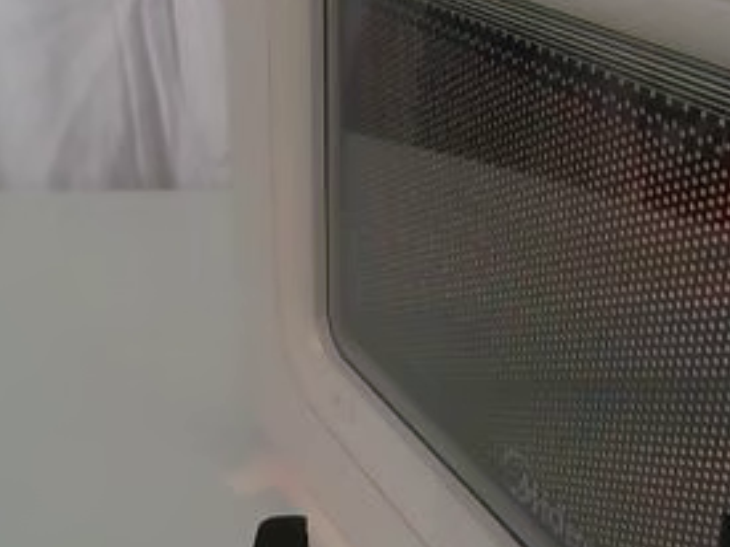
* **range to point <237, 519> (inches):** 15.1
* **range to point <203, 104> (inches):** 27.1
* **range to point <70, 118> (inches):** 27.2
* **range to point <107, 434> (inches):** 16.9
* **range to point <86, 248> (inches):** 22.6
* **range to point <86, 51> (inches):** 26.5
